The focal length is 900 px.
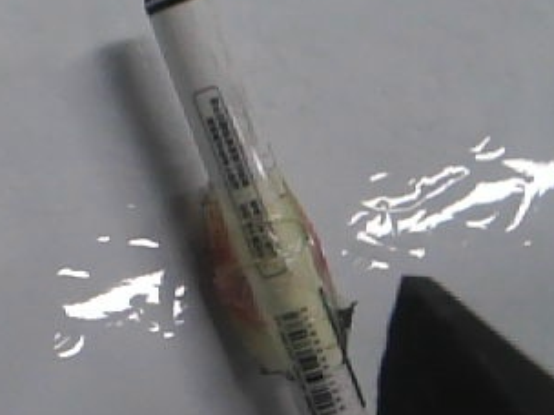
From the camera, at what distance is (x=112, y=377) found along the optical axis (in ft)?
0.65

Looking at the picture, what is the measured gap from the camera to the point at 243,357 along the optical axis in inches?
8.44

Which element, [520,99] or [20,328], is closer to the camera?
[20,328]

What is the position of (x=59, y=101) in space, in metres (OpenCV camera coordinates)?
(-0.049, -0.024, 0.198)

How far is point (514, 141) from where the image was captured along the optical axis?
26.1 centimetres

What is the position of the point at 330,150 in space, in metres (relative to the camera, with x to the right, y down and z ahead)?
(0.014, -0.015, 0.231)

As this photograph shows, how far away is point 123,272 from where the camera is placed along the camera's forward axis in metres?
0.20

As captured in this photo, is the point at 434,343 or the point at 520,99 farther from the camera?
the point at 520,99

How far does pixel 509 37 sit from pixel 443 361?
0.598 ft

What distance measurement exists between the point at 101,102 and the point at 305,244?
0.06 metres

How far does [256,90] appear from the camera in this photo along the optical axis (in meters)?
0.22

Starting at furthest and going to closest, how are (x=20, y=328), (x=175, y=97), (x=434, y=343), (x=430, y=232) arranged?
(x=430, y=232) > (x=175, y=97) > (x=20, y=328) > (x=434, y=343)

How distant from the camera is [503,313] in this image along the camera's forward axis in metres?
0.25

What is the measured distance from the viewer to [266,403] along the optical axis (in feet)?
0.71

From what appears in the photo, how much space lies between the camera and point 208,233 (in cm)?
21.2

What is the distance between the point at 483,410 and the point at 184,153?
5.11 inches

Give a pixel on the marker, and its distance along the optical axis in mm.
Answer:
(256, 228), 194 mm

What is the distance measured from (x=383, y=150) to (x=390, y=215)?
1.7 centimetres
